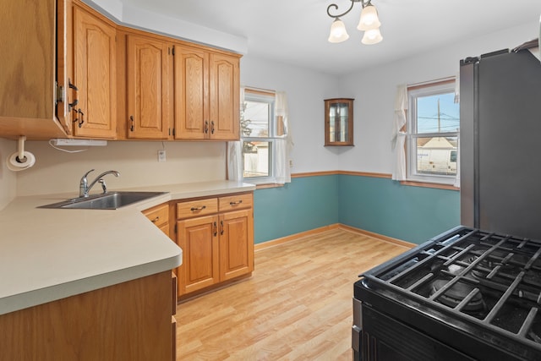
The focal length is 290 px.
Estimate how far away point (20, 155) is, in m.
1.809
